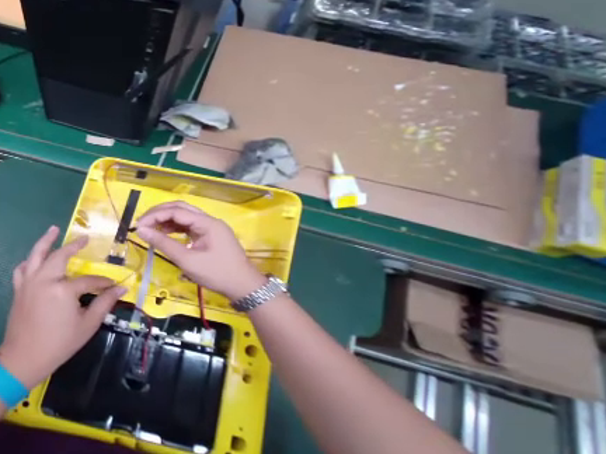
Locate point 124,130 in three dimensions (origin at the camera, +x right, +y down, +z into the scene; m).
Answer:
(-0.226, -0.171, 0.570)

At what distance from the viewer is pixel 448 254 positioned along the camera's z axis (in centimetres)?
81.3

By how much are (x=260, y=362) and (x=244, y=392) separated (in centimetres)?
3.8

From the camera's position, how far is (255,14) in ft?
5.871

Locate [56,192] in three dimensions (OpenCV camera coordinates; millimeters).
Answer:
(-340, -55, 582)

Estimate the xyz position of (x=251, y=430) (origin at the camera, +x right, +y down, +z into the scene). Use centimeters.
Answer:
(-5.2, 24.3, 46.9)

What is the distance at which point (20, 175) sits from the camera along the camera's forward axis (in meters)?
0.568

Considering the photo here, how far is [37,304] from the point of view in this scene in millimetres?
349

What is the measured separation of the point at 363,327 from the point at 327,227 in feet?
0.573

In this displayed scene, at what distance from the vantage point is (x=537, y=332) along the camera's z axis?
1.426 metres

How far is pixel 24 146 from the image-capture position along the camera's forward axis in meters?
0.574

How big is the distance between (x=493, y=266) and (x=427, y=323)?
0.705ft

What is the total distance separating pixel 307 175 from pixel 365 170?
0.099m

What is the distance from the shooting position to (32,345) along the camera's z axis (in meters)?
0.343

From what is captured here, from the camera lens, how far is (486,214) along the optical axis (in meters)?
0.840

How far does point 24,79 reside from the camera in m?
0.596
